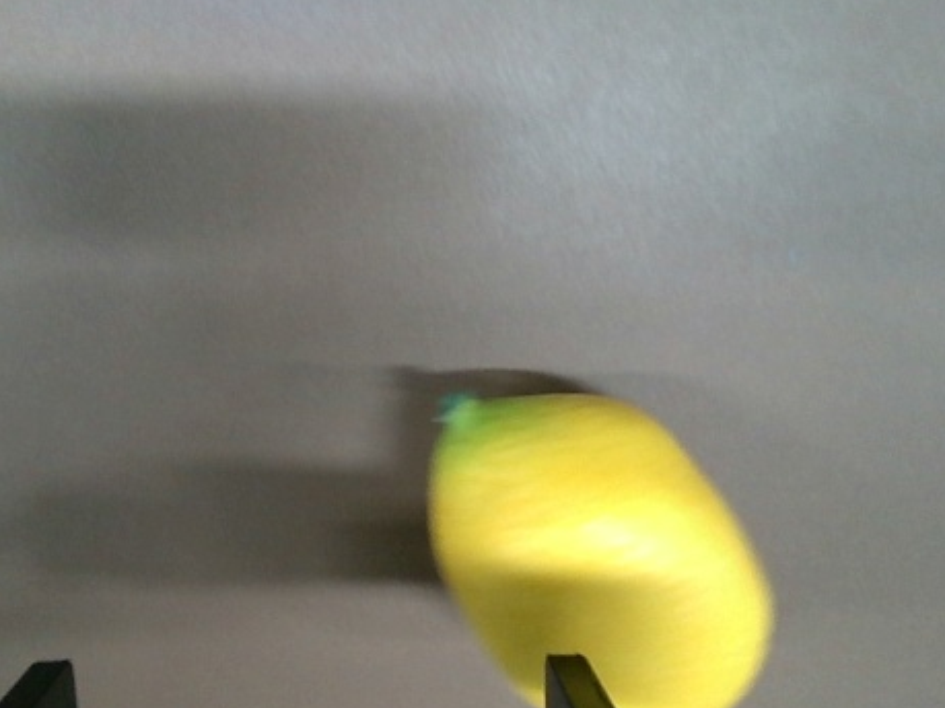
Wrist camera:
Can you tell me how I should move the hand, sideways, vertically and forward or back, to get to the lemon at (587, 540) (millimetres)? Estimate: 51 millimeters to the right, 32 millimeters up and 16 millimeters back.
